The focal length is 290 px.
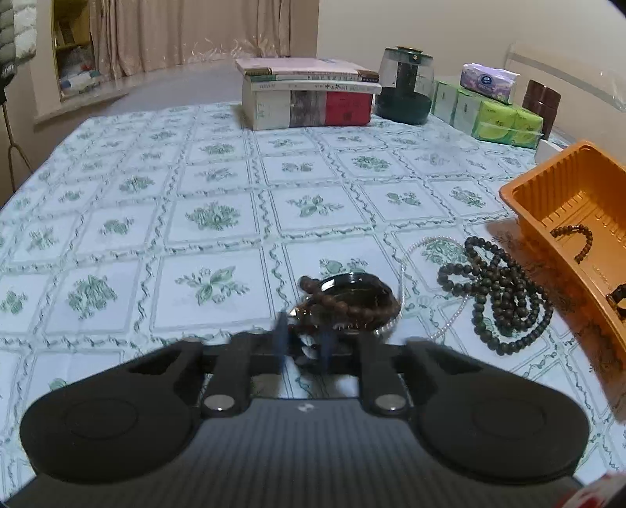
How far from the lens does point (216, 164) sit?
0.335 meters

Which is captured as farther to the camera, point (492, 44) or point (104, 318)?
point (492, 44)

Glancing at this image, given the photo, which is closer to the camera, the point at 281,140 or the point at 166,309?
the point at 166,309

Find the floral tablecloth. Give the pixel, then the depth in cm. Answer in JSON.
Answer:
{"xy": [211, 219], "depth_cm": 25.1}

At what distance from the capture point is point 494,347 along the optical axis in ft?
0.528

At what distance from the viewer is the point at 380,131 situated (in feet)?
1.473

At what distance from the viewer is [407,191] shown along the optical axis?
1.011 feet

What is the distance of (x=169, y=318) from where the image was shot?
170 millimetres

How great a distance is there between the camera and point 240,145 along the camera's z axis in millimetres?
381

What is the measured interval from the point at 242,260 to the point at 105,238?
137mm

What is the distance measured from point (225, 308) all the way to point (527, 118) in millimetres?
729

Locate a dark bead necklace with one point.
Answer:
(496, 292)

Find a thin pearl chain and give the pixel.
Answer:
(431, 239)

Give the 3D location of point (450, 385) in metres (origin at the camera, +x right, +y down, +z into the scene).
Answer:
(0.036, 0.035, 0.061)

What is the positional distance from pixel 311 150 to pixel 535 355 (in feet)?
1.128

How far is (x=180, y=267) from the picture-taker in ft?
0.669

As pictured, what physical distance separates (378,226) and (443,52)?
1.505 metres

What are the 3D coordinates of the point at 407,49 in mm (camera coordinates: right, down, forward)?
(198, -389, 447)

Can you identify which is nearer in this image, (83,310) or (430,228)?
(83,310)

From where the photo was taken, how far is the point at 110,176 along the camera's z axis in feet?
1.015
